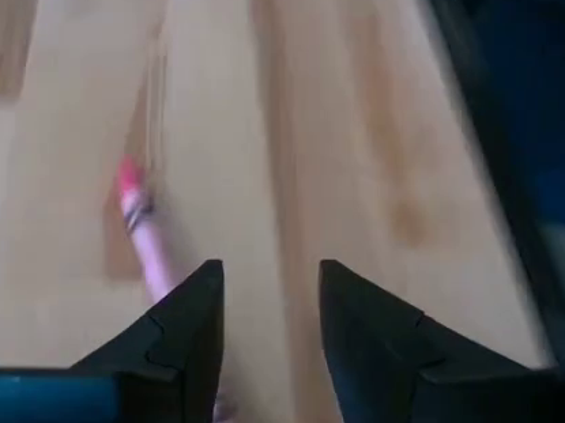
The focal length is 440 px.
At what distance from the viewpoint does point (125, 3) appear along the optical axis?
0.179 m

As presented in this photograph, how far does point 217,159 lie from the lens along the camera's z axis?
160 millimetres

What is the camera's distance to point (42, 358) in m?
0.115

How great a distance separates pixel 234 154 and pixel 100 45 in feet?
0.228

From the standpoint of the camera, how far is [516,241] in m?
0.188

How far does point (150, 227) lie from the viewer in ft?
0.459

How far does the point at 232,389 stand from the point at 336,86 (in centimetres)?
13.2

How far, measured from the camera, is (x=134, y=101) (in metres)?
0.159

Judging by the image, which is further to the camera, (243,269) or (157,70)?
(157,70)

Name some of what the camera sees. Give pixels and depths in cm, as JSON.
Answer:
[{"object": "pink crayon", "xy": [140, 223], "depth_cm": 13.9}]

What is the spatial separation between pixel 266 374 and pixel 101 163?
8.7 cm

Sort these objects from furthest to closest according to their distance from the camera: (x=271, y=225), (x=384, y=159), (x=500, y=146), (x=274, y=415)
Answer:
(x=500, y=146) → (x=384, y=159) → (x=271, y=225) → (x=274, y=415)

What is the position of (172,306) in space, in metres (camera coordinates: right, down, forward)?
(-0.019, 0.017, 0.076)

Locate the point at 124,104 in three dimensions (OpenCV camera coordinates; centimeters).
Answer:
(-5.9, -4.0, 15.7)

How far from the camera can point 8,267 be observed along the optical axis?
0.121m

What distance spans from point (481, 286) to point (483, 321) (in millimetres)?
13

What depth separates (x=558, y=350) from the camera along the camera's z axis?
167 mm

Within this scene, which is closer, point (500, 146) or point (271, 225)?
point (271, 225)
